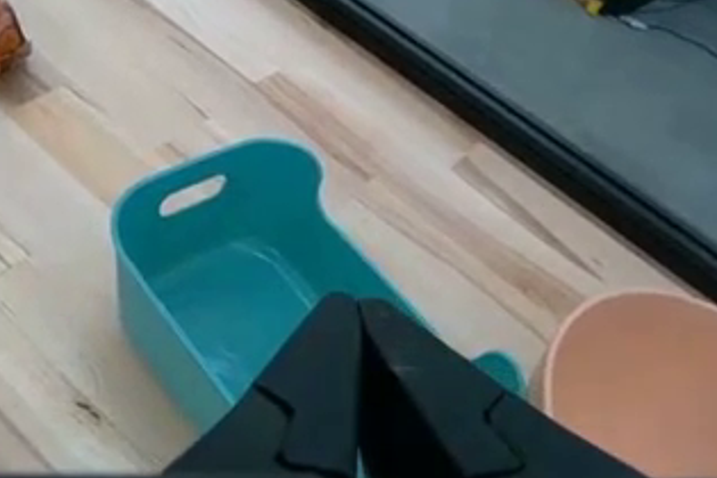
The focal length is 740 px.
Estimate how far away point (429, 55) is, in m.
0.488
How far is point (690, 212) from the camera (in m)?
2.051
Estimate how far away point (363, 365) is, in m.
0.083
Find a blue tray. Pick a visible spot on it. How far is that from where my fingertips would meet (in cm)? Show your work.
Where the fingertips would meet: pixel (361, 327), depth ≈ 10.9 cm
Blue tray: pixel (231, 258), depth ≈ 34.4 cm
Ahead = object depth - fingertip depth = 34.4 - 10.9 = 23.5 cm
Right of the fingertips ≈ -3.8 cm
Down from the fingertips ≈ 0.8 cm
Total distance = sqrt(ahead^2 + right^2 + down^2) = sqrt(23.5^2 + (-3.8)^2 + 0.8^2) = 23.8 cm
